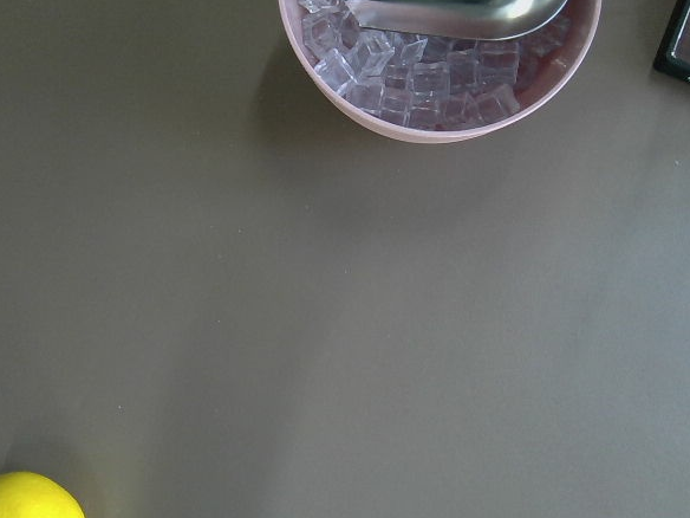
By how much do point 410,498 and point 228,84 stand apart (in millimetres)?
336

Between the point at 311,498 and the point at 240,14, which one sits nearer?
the point at 311,498

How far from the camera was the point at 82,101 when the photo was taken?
16.48 inches

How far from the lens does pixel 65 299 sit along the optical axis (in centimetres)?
40.3

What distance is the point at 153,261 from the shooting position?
0.41 m

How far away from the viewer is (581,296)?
16.05 inches

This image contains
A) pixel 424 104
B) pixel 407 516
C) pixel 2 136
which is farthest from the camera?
pixel 2 136

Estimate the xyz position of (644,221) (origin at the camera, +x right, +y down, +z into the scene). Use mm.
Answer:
(225, -28, 414)

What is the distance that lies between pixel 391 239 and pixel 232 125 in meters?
0.15

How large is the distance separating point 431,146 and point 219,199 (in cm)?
16.7

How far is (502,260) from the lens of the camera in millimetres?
410

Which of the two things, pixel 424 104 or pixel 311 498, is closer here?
pixel 424 104

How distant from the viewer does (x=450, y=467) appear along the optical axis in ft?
1.29

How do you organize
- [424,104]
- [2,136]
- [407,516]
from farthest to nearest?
[2,136] → [407,516] → [424,104]

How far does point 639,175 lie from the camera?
0.42 m

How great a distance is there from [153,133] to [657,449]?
440mm

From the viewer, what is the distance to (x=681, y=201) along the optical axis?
41.6 centimetres

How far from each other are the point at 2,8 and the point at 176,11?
14.0 centimetres

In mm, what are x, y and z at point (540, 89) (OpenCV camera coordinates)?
(121, -105, 340)

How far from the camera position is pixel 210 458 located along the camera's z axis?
393 mm

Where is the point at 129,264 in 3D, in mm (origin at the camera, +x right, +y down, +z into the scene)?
(-161, 4, 406)

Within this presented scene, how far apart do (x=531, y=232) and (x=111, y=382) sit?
329 millimetres
